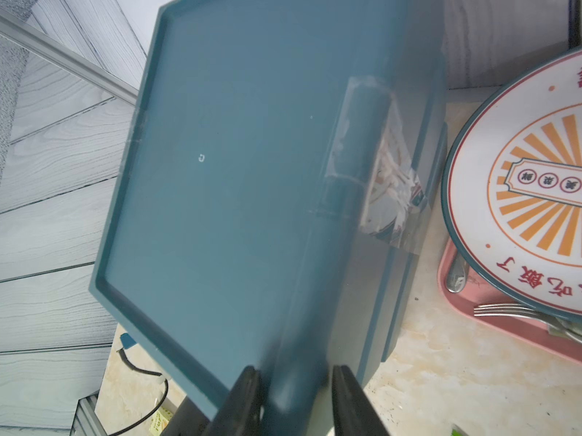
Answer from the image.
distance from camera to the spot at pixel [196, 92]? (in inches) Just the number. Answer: 6
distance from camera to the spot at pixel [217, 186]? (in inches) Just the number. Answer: 5
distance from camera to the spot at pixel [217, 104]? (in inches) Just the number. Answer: 6
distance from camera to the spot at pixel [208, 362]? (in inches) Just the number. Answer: 5
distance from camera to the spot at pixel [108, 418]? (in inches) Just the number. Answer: 22
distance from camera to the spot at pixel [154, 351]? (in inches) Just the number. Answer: 5
